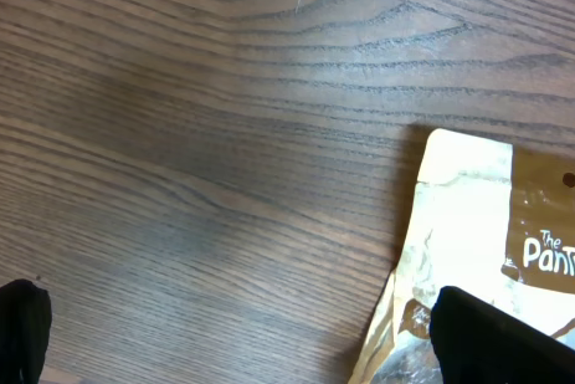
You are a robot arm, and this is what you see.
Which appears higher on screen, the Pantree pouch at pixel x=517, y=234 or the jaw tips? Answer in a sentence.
In the frame, the Pantree pouch at pixel x=517, y=234 appears higher than the jaw tips.
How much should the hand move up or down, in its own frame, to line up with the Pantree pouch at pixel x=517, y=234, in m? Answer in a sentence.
You'd move 0.044 m down.
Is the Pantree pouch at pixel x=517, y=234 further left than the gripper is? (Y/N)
N.
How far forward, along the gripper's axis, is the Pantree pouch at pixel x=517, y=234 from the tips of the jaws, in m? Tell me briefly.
0.088 m ahead.
